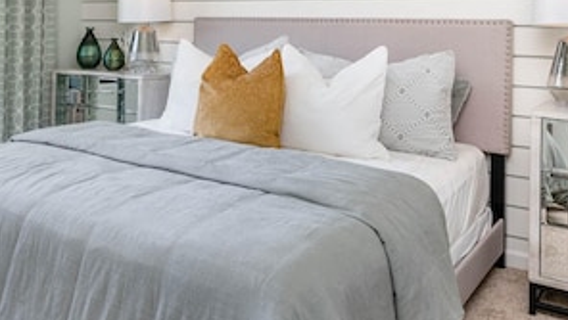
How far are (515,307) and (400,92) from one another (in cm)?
100

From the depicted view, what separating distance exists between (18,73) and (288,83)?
213cm

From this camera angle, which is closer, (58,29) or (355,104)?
(355,104)

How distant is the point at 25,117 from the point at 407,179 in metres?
2.92

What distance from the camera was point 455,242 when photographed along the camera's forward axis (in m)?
2.38

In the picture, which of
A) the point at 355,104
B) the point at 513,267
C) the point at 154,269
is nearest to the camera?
the point at 154,269

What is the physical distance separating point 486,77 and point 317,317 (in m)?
1.92

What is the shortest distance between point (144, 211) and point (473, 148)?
5.79 ft

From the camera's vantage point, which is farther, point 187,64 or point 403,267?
point 187,64

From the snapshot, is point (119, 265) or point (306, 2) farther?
point (306, 2)

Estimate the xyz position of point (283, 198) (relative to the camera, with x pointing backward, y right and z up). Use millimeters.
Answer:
(-1787, -4, -106)

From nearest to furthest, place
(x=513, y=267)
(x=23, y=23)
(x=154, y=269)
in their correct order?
(x=154, y=269), (x=513, y=267), (x=23, y=23)

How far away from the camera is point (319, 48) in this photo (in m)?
3.36

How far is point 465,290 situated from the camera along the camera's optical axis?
8.06ft

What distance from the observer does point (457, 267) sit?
93.6 inches

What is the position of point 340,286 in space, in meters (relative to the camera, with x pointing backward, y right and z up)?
(-1.49, 0.13, -0.29)

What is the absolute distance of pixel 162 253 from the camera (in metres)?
1.49

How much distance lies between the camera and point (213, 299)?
1397 mm

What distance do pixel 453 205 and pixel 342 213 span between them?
2.74 feet

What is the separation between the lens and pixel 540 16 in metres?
2.51

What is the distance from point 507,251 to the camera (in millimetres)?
3085

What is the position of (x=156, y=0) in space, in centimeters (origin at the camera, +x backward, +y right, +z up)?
(-379, -81, 101)

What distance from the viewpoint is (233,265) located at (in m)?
1.41
